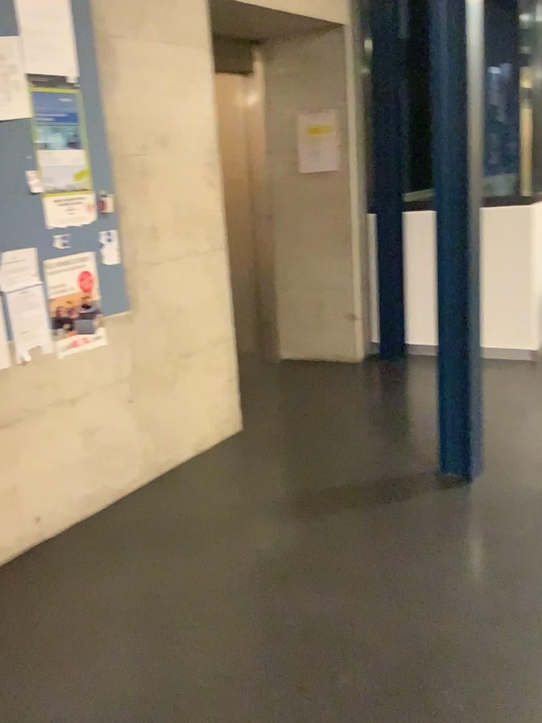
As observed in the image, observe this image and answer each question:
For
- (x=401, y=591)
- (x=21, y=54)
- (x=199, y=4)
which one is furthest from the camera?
(x=199, y=4)

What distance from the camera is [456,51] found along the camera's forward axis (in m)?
3.40

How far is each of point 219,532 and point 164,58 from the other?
86.5 inches

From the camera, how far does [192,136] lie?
4109mm

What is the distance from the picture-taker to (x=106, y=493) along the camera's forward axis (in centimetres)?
371

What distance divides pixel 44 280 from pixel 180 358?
1004 mm

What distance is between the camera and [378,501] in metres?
3.62

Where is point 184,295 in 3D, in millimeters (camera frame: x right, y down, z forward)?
(-438, -331, 4162)

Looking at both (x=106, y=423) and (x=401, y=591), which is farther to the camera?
(x=106, y=423)

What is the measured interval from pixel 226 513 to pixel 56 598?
0.90 metres

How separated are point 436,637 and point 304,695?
1.62 ft

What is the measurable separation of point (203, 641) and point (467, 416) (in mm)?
1641

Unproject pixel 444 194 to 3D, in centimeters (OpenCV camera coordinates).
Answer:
(72, -69, 348)

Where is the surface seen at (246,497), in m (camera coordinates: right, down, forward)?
(-0.11, 0.62, 3.74)

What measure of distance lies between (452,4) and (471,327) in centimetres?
131

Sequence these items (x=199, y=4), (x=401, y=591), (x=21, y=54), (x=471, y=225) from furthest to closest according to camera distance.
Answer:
(x=199, y=4), (x=471, y=225), (x=21, y=54), (x=401, y=591)

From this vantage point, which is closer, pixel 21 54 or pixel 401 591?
pixel 401 591

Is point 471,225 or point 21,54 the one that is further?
point 471,225

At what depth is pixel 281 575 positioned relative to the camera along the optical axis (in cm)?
301

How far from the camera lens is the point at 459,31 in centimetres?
339

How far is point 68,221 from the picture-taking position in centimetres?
341

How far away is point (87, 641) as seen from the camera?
264 centimetres

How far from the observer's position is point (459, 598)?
9.14 ft
